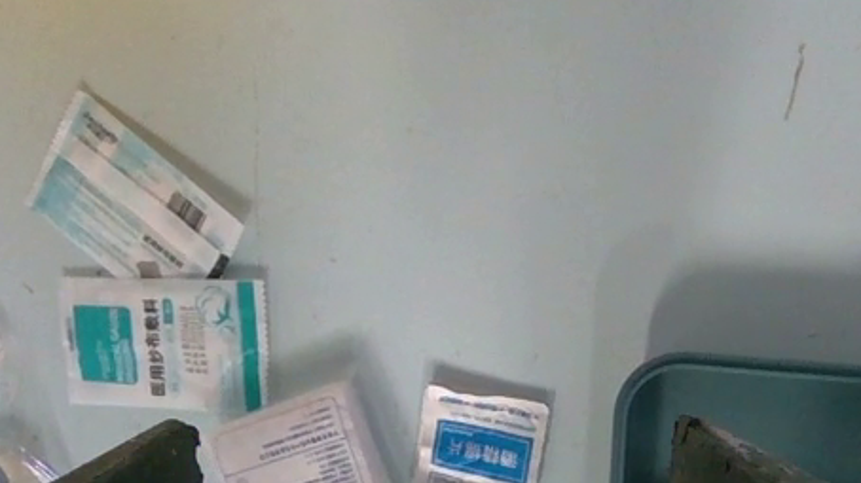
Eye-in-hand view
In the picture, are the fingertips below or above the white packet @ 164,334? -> below
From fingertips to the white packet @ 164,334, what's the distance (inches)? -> 9.5
